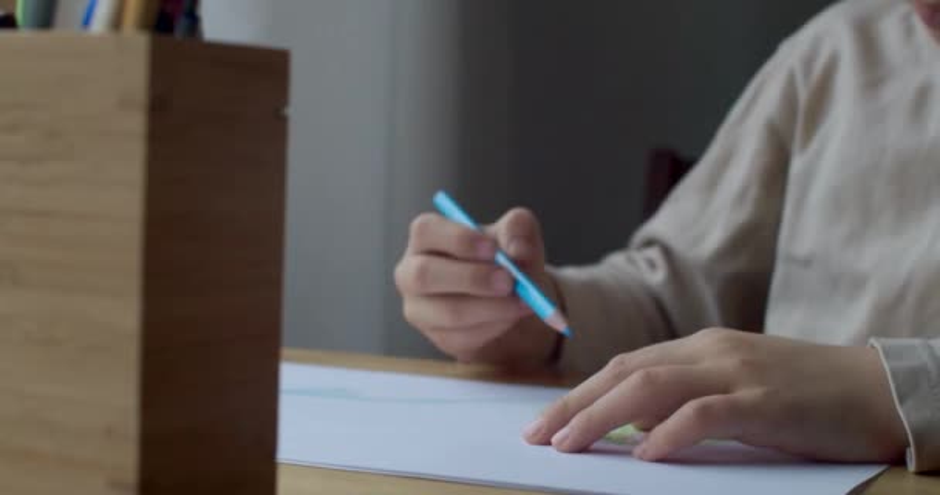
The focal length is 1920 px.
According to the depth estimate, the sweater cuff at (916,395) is 792 millimetres from the camera.
